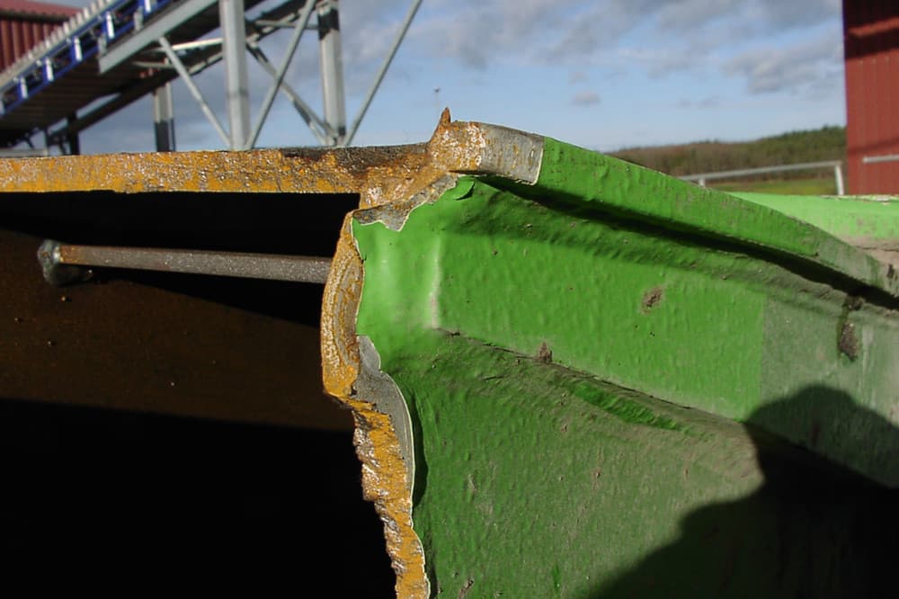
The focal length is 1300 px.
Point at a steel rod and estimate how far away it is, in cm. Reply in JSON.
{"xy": [178, 262], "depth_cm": 107.2}
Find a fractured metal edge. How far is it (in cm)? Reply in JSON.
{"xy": [369, 418], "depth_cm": 91.3}
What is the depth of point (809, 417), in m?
1.05
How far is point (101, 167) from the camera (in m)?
0.99
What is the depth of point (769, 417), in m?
1.03
